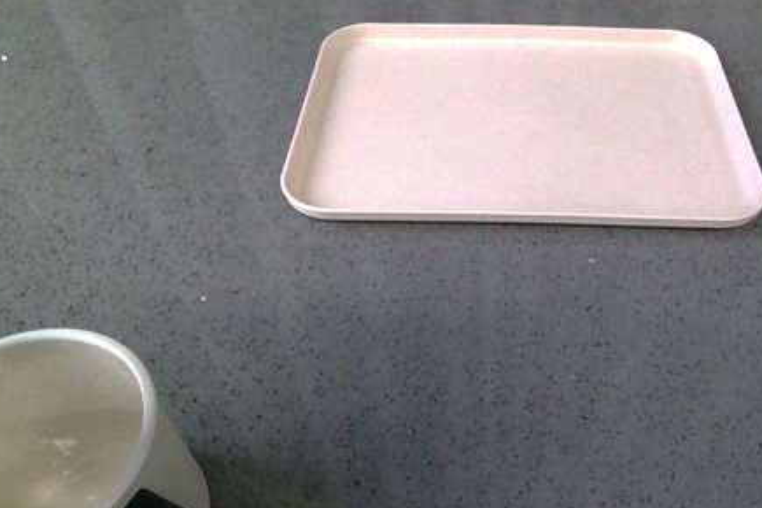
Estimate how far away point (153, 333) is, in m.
0.38
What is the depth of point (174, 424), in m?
0.33
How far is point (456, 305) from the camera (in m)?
0.39
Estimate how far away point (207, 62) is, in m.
0.55
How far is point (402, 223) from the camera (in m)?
0.43
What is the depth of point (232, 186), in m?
0.46
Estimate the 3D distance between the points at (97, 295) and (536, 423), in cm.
26.1
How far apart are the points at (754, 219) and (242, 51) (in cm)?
42.0
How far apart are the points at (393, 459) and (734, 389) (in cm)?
18.1
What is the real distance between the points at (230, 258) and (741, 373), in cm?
30.0
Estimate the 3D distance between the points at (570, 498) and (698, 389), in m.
0.10
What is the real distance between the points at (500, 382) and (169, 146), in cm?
30.3
